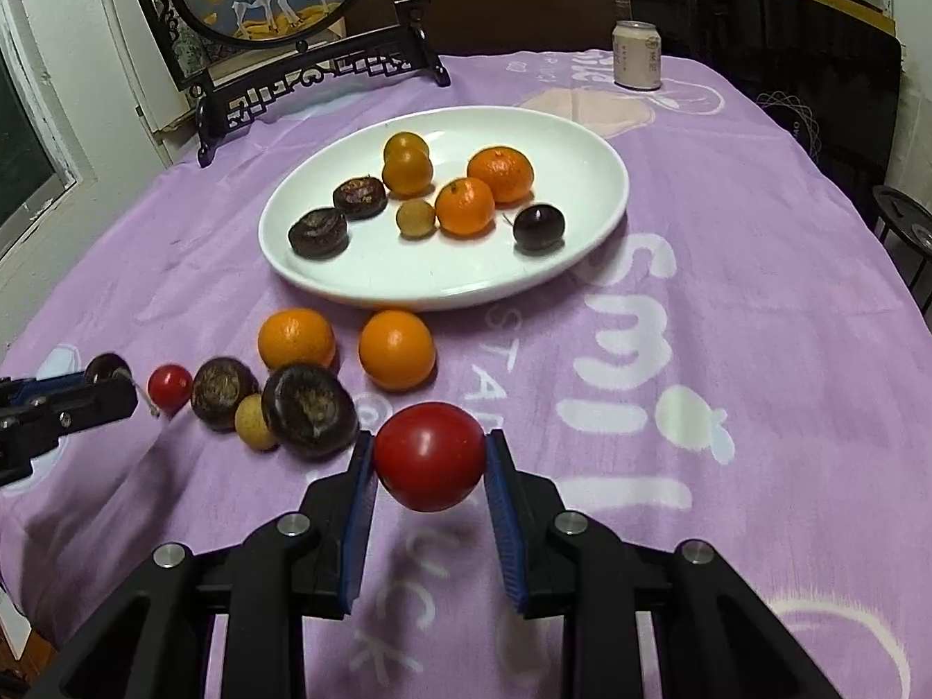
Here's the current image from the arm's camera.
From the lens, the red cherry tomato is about 4 in away.
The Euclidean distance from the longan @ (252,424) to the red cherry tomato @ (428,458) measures 5 in.
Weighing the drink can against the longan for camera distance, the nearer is the longan.
